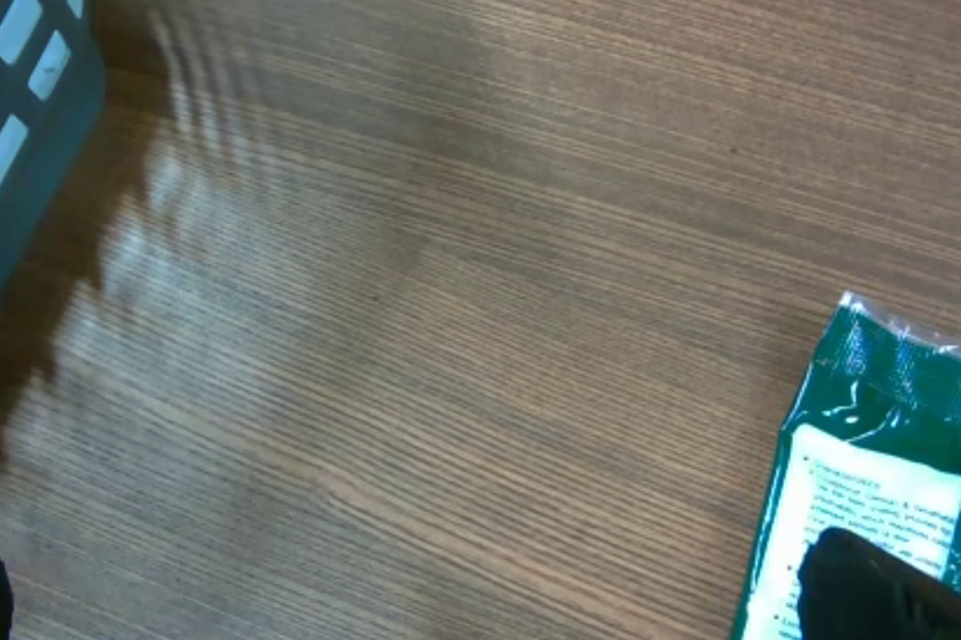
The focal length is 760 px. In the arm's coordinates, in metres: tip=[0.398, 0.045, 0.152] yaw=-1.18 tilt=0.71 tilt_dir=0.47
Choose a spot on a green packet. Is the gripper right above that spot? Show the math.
Green packet: at (952, 456)
Going straight down, the gripper lands at: (436, 534)
Offset right in the image ≈ 0.162 m
Offset up in the image ≈ 0.025 m
Image right, in the arm's axes = (cos(yaw), sin(yaw)) = (cos(-1.18), sin(-1.18)) = (0.381, -0.925)
Image up, in the arm's axes = (-sin(yaw), cos(yaw)) = (0.925, 0.381)
Move = offset right × image right + offset up × image up = 0.162 × (0.381, -0.925) + 0.025 × (0.925, 0.381) = (0.085, -0.140) m
Target = tip + move = (0.398, 0.045) + (0.085, -0.140) = (0.483, -0.095) m
Distance to move = √(0.085² + (-0.140)²) = 0.164 m
Lined up (within 0.02 m)? 0.164 ≥ 0.02, so no
